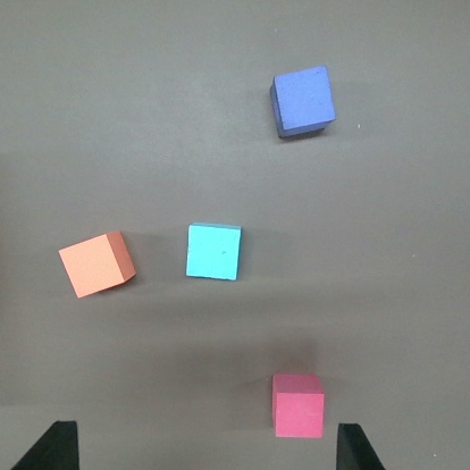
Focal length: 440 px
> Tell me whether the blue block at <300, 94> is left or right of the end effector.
right
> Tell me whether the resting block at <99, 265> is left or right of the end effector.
left
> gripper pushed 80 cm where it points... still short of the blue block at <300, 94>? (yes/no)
no
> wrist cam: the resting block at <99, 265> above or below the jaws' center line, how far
up 3.4 cm
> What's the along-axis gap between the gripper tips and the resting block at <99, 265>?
approximately 34.6 cm
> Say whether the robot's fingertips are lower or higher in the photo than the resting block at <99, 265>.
lower
